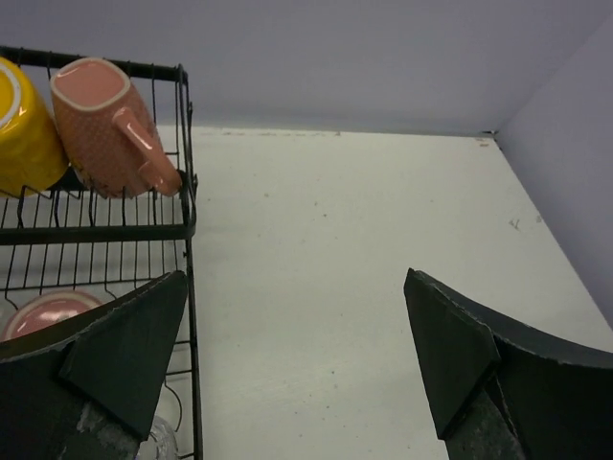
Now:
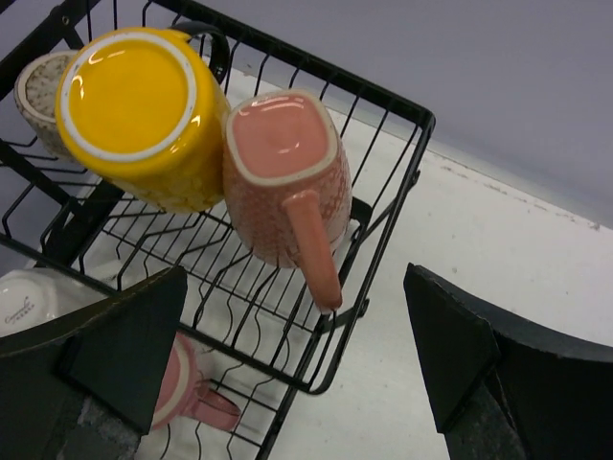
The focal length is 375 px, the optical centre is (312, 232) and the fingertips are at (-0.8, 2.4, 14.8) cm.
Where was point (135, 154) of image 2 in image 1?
out of view
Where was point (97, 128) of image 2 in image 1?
out of view
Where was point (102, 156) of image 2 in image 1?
out of view
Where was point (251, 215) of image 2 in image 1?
[95, 141]
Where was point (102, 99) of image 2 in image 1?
out of view
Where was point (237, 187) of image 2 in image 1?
[77, 123]
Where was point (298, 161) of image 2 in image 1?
[109, 92]
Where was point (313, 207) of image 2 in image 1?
[133, 118]
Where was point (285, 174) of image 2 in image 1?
[106, 100]
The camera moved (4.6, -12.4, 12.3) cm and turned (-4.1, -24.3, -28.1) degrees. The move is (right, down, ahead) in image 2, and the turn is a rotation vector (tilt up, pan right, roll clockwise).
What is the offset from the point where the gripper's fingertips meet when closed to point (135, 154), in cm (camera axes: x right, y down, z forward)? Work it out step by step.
Match in image 1: out of view, so can't triangulate
Depth ≈ 18.2 cm
Right of the camera = (x - centre x) × depth / focal length = (135 - 312) × 18.2 / 375 = -8.6 cm
Down from the camera = (y - centre y) × depth / focal length = (154 - 232) × 18.2 / 375 = -3.8 cm
Offset = (right, down, depth) - fingertips = (-8.6, -3.8, 18.2) - (-0.8, 2.4, 14.8) = (-7.8, -6.2, 3.4) cm
Between the fingers? no
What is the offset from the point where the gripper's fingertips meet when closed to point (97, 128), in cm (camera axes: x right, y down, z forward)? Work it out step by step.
Match in image 1: out of view, so can't triangulate
Depth ≈ 18.6 cm
Right of the camera = (x - centre x) × depth / focal length = (97 - 312) × 18.6 / 375 = -10.7 cm
Down from the camera = (y - centre y) × depth / focal length = (128 - 232) × 18.6 / 375 = -5.2 cm
Offset = (right, down, depth) - fingertips = (-10.7, -5.2, 18.6) - (-0.8, 2.4, 14.8) = (-9.9, -7.6, 3.8) cm
Between the fingers? no
